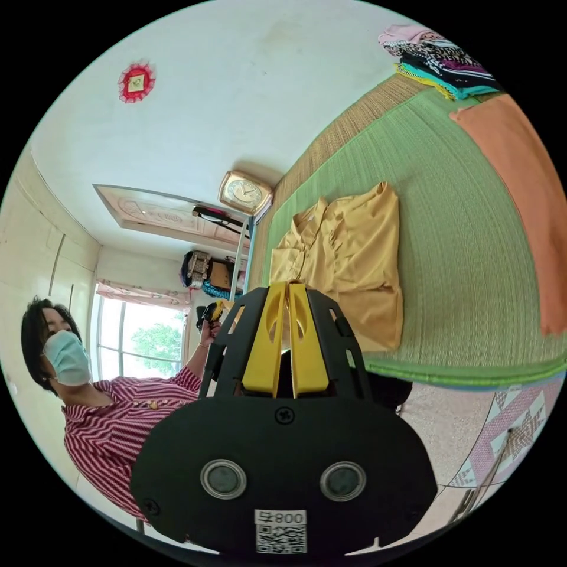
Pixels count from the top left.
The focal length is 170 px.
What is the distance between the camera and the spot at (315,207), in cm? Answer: 67.6 centimetres.
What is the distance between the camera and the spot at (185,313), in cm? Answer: 308.0 centimetres.
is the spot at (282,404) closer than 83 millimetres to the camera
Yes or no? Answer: Yes.
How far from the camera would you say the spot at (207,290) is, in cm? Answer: 298.8 centimetres.
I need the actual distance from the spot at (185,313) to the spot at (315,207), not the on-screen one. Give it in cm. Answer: 339.8 centimetres.
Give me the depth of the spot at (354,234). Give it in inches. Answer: 18.5 inches.
